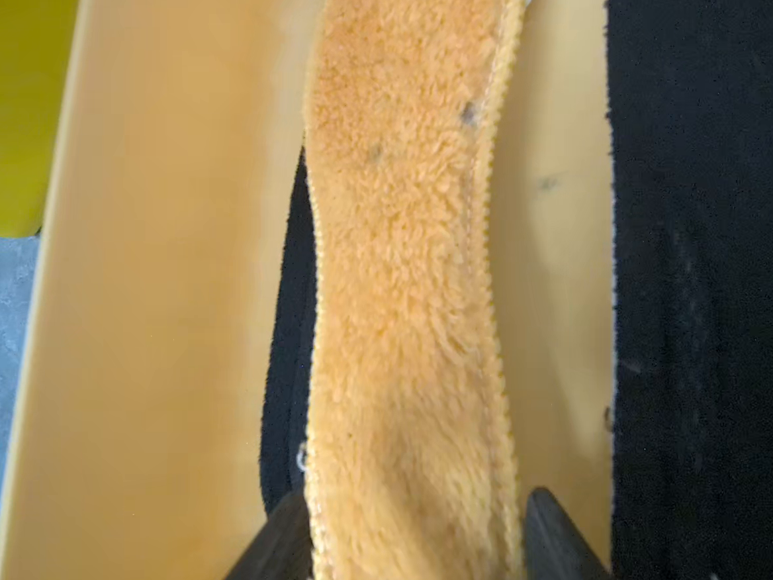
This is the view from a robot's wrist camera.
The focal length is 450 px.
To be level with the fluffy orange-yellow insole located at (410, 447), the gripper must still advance 0.012 m.
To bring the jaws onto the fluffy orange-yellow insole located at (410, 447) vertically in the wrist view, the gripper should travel 0.007 m up.
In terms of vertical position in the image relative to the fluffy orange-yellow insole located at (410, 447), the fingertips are further down.
